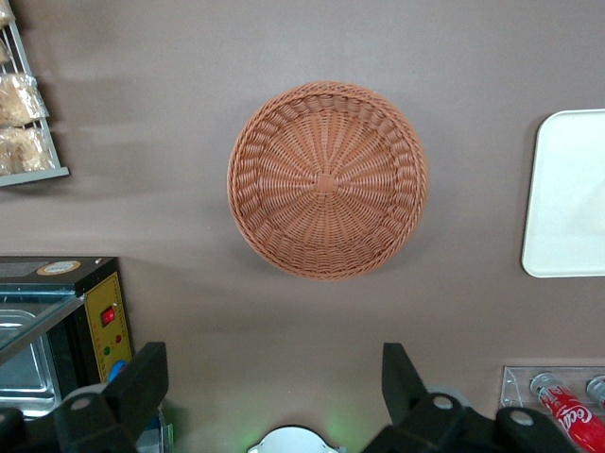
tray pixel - <567, 193>
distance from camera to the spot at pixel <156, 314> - 68 centimeters
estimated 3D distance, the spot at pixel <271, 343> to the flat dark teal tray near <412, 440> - not visible
